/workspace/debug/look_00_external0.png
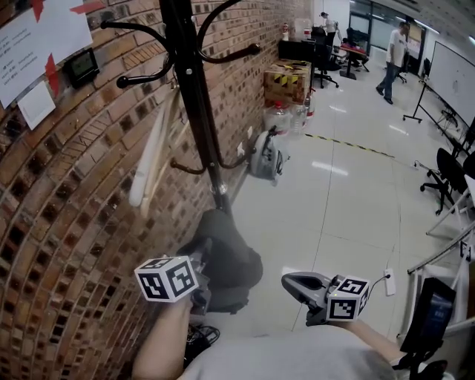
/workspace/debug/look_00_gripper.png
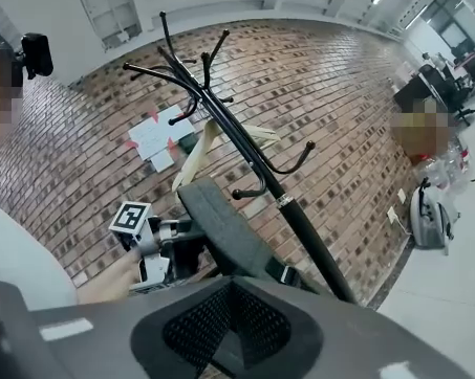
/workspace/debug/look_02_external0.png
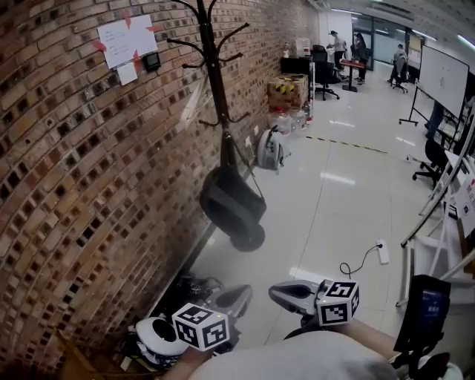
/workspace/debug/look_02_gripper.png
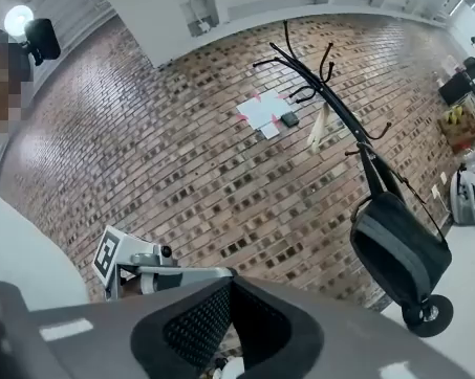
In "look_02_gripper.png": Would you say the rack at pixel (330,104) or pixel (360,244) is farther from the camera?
the rack at pixel (330,104)

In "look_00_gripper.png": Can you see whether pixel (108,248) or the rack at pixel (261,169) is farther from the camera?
pixel (108,248)

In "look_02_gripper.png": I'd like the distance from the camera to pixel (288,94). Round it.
38 in

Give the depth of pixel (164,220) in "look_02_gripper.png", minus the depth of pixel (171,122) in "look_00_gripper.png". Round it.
18 in

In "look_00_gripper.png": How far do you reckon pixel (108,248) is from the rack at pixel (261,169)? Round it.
29 in

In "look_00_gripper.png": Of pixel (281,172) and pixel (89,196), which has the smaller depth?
pixel (281,172)

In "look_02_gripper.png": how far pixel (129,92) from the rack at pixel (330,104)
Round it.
60 in

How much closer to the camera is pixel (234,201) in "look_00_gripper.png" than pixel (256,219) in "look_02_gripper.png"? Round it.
7 in

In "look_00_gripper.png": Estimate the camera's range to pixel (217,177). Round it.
28 in

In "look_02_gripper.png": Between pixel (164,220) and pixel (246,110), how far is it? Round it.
34 in

